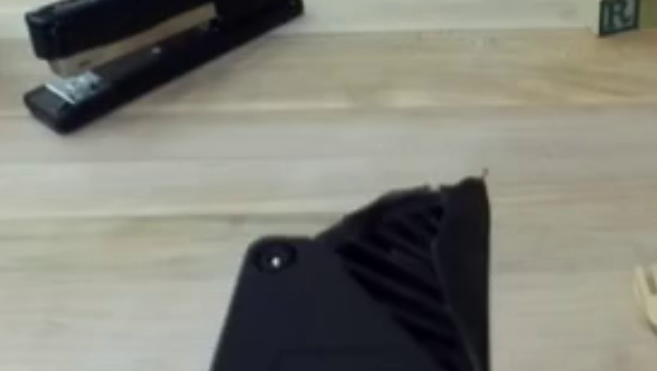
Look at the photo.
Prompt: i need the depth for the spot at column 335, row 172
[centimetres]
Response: ~47.4 cm

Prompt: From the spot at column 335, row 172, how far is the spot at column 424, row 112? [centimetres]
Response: ~7.0 cm

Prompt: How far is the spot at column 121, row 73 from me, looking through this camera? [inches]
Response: ~21.3 in

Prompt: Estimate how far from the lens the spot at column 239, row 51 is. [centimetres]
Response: ~58.4 cm

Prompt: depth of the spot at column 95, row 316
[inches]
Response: ~16.3 in

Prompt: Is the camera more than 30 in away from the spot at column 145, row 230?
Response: no

